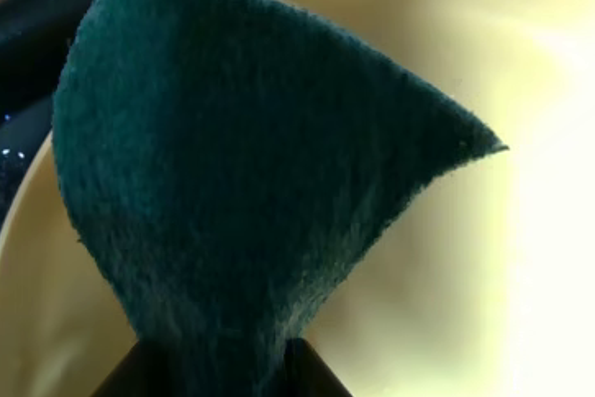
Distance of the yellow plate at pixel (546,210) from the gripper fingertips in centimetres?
9.0
